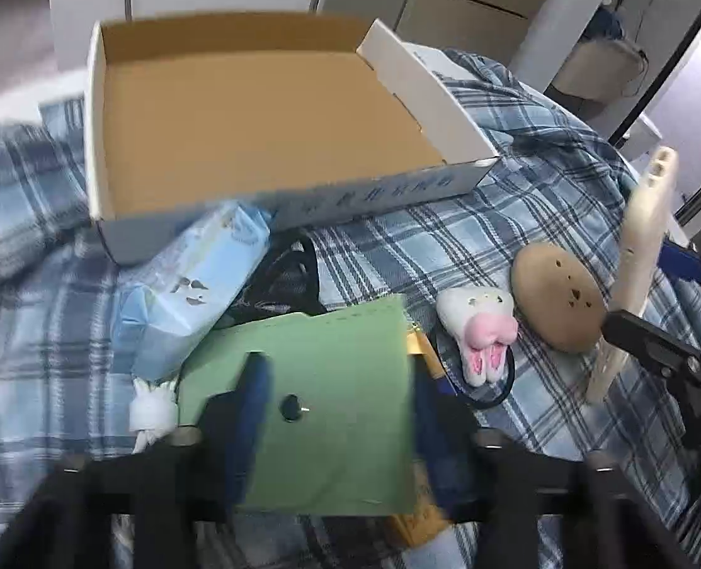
What's nearer the camera in this picture, the open cardboard box at x=249, y=116 or the white-and-pink plush at x=482, y=330?
A. the white-and-pink plush B. the open cardboard box
A
Which is at less depth: the flat green case at x=330, y=406 or the brown round plush at x=557, y=299?
A. the brown round plush B. the flat green case
B
Is the spot at pixel x=119, y=481 or the spot at pixel x=333, y=350 the nearer one?
A. the spot at pixel x=333, y=350 B. the spot at pixel x=119, y=481
B
Pick the farther one: the spot at pixel x=326, y=483 or the blue tissue pack at x=192, y=280.
A. the blue tissue pack at x=192, y=280 B. the spot at pixel x=326, y=483
A
